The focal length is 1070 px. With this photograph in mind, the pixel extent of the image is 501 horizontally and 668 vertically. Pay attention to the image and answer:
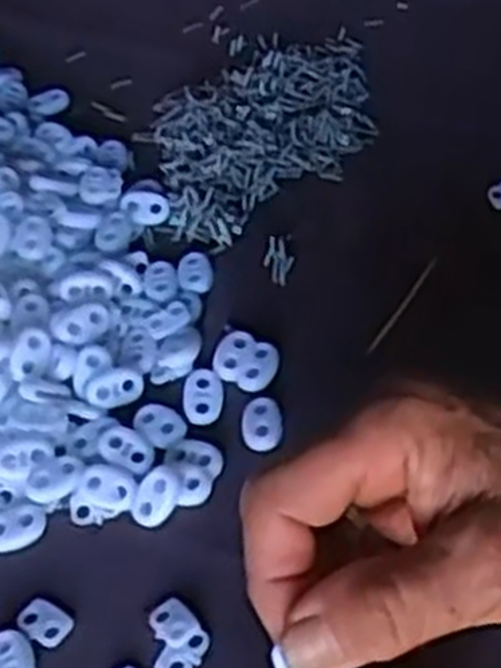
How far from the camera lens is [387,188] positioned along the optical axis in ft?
1.656

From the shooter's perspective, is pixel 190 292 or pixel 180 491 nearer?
pixel 180 491

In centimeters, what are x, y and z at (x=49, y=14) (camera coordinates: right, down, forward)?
(-11.7, -18.6, 62.4)

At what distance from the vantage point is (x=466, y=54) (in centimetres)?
57.0

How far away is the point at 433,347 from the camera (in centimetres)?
43.8

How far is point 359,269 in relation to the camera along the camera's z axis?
471mm

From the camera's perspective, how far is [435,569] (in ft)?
0.838

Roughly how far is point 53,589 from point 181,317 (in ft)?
0.389

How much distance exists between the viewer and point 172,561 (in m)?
0.400

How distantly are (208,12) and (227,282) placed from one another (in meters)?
0.206

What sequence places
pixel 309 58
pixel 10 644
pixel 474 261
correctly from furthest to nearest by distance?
1. pixel 309 58
2. pixel 474 261
3. pixel 10 644

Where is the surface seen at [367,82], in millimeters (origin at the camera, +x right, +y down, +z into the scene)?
(60, -129, 539)

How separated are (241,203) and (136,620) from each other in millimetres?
194

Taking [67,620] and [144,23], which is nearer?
[67,620]

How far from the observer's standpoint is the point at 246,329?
448 mm

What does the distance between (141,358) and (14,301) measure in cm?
5.9

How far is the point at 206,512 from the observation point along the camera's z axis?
16.13 inches

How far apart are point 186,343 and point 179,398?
0.025 metres

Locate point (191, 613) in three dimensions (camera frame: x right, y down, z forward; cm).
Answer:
(-1.9, 9.4, 38.4)

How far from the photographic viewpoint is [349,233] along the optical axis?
48.7 cm

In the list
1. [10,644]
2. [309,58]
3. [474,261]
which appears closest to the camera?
[10,644]

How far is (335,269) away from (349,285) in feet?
0.038

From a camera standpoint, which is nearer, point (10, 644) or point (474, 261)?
point (10, 644)
